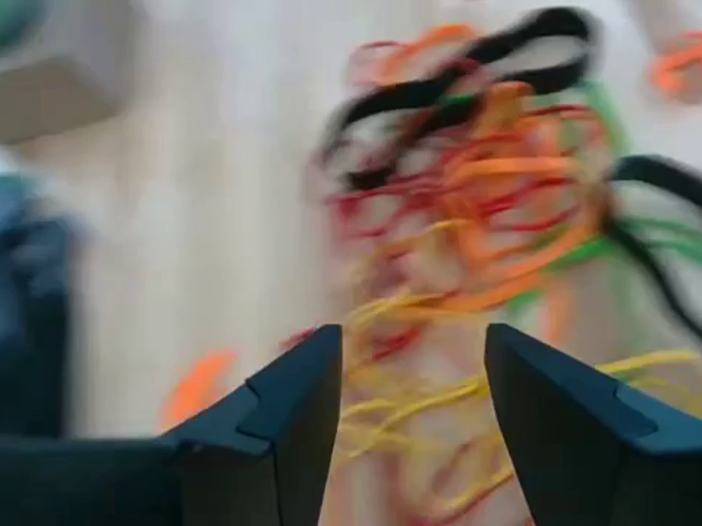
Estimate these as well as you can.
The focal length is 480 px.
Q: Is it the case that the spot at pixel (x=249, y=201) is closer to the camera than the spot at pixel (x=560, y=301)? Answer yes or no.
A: no
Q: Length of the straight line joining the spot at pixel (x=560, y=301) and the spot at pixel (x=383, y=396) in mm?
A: 84
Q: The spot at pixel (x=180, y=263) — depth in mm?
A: 258
